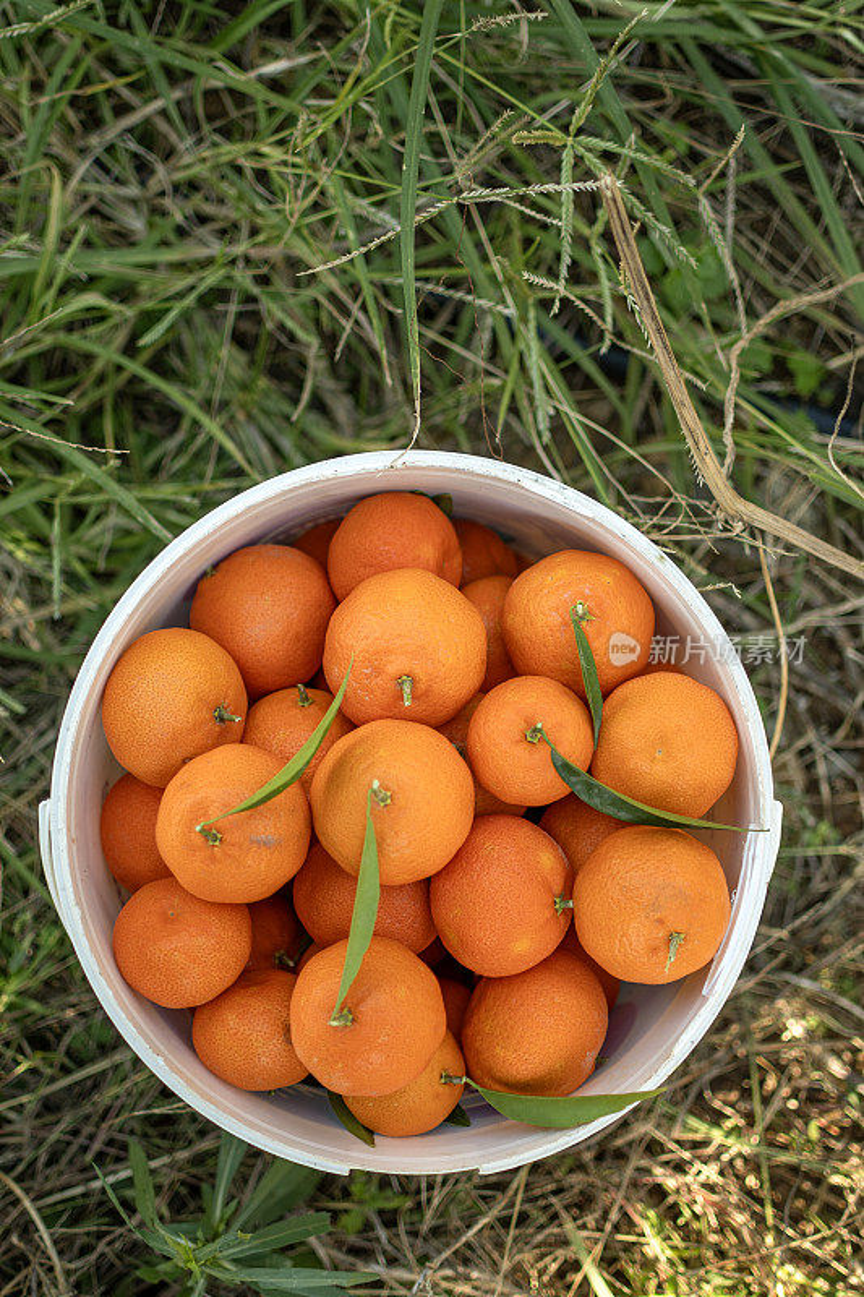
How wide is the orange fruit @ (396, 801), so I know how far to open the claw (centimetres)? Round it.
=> roughly 6 centimetres
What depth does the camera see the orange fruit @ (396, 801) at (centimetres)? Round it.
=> Close to 48 centimetres.
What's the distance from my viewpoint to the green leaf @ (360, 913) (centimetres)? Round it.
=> Close to 45 centimetres.
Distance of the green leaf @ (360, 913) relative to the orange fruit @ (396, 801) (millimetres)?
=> 46 millimetres or so.
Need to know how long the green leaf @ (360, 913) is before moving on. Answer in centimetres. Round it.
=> Roughly 8 centimetres.
